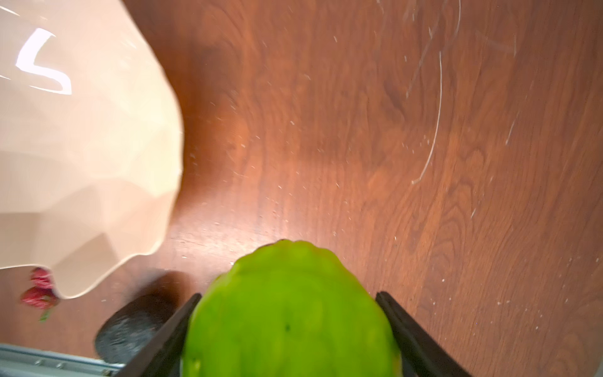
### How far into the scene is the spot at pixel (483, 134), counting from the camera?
roughly 20.4 cm

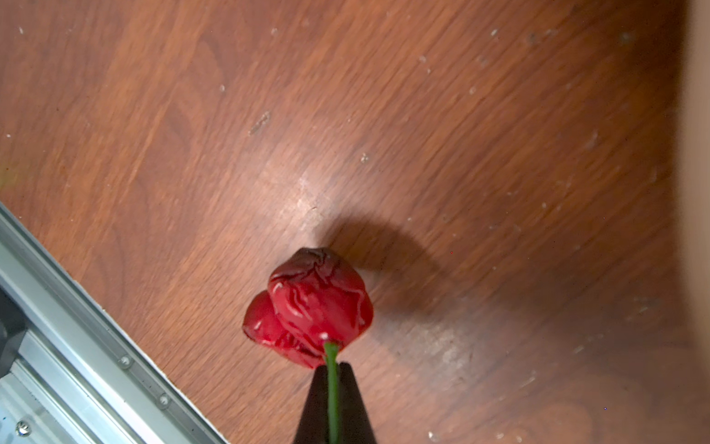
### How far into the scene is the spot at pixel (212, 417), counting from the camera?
roughly 14.8 cm

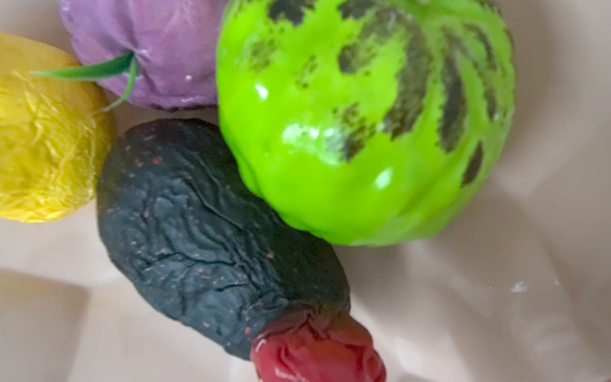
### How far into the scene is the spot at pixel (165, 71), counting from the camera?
roughly 12.2 cm

